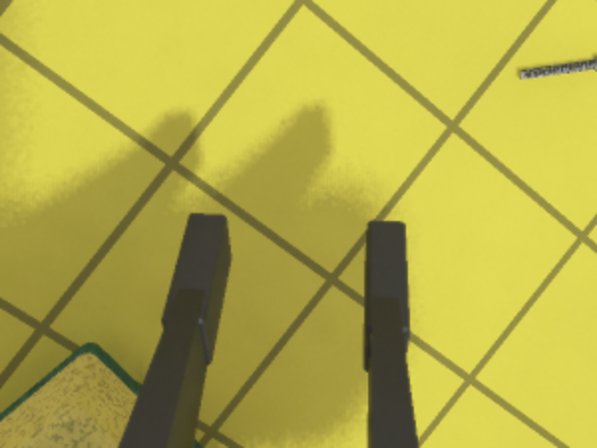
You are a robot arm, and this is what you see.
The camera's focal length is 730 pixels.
How far apart sideways are the gripper tips and the bolt, and in what direction?
2.8 inches right.
How far ahead along the tool axis is the bolt from the TCP?
3.0 inches.
Range to the point at (502, 166)?
8.4 inches.
